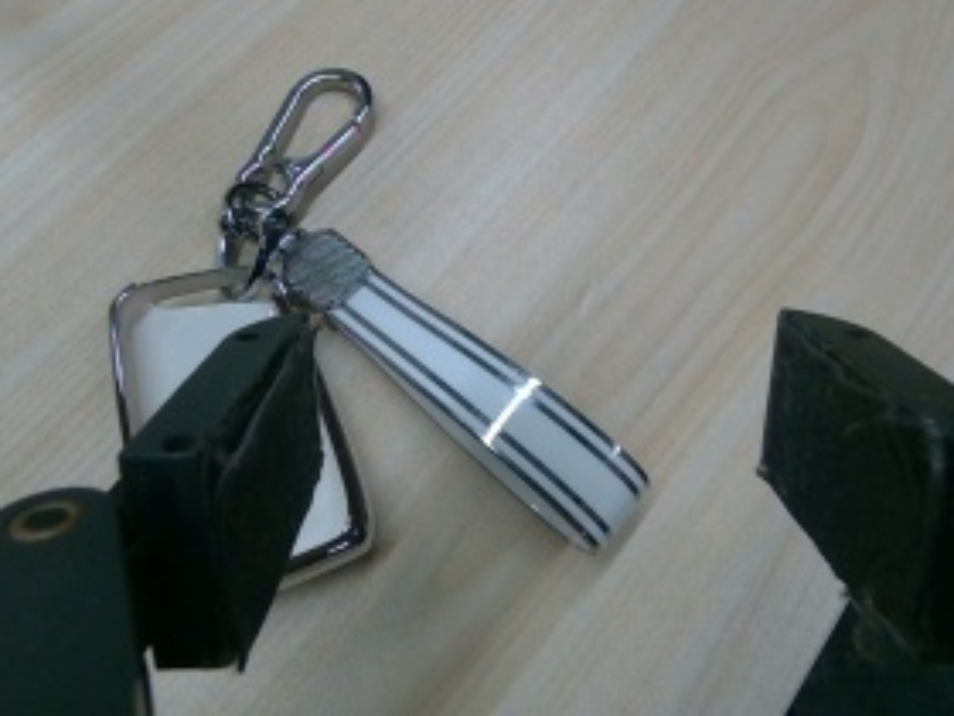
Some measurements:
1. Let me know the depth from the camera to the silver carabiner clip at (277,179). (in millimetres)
179 mm
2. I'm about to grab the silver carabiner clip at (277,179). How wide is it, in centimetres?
1.9 cm
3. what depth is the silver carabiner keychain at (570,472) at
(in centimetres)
13.7 cm
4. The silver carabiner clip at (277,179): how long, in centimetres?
5.8 cm
